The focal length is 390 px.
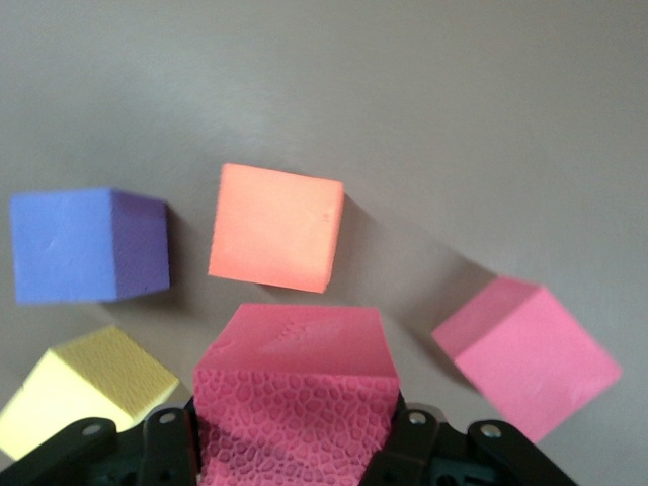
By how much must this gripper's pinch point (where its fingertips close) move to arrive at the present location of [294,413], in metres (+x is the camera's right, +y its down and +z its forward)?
(0.001, -0.015, -0.053)

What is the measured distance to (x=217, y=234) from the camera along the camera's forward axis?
206 millimetres

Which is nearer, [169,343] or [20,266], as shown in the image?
[20,266]

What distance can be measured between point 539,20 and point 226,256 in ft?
0.802

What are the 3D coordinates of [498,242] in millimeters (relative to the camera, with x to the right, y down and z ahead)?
(112, -3, 255)

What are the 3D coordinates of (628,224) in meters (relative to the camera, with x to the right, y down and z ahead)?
(0.193, -0.015, 0.249)

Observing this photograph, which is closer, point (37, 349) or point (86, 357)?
point (86, 357)

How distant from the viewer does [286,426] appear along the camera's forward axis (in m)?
0.113

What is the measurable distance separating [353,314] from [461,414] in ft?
0.501

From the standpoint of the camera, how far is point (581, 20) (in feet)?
0.810

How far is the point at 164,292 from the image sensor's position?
271 mm

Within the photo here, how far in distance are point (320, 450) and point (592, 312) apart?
223mm

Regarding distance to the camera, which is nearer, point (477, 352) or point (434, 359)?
point (477, 352)

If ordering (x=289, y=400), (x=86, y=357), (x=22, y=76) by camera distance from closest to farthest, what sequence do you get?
(x=289, y=400) < (x=86, y=357) < (x=22, y=76)

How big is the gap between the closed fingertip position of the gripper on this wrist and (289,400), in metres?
0.056

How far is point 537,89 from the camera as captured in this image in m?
0.250

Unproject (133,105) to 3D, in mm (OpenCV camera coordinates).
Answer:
(-134, -98, 269)

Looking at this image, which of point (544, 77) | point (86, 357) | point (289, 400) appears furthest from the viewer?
point (544, 77)

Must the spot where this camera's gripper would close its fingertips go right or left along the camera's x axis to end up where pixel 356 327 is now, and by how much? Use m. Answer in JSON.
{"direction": "right", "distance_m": 0.021}

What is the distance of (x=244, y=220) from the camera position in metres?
0.205

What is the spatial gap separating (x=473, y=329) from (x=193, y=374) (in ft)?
0.516

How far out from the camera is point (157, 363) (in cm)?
26.9

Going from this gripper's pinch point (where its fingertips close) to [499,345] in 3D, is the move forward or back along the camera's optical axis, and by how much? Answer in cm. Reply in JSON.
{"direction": "forward", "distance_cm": 3.4}

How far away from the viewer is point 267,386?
11.1 centimetres

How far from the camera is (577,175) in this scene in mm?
250

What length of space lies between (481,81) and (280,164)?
5.55 inches
